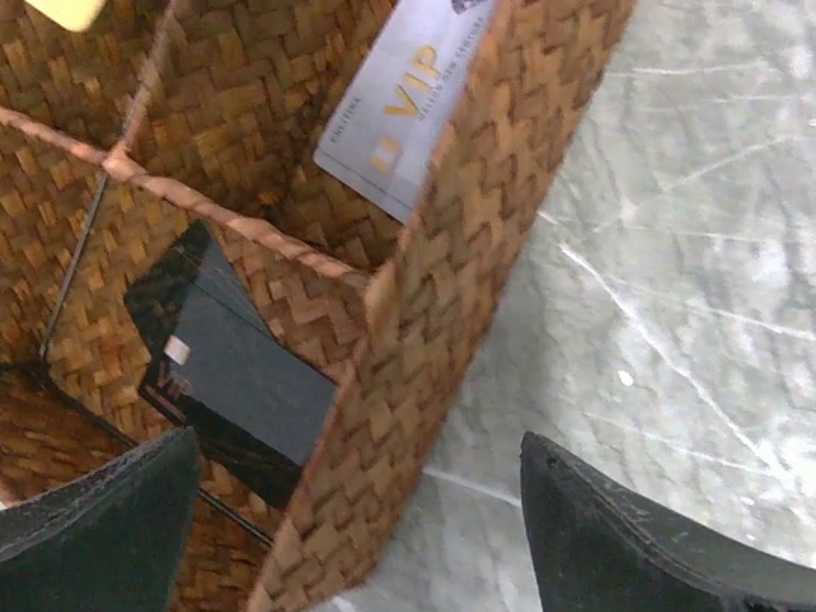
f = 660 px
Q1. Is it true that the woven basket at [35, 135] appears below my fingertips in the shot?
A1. No.

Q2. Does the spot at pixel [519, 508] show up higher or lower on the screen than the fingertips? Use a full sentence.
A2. The spot at pixel [519, 508] is lower in the picture.

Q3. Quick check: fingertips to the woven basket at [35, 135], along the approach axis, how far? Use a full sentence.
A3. For the fingertips to be even with the woven basket at [35, 135], the arm must advance 3.9 in.

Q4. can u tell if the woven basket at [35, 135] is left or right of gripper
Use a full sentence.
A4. To bring the tool in line with the woven basket at [35, 135], nudge it left.

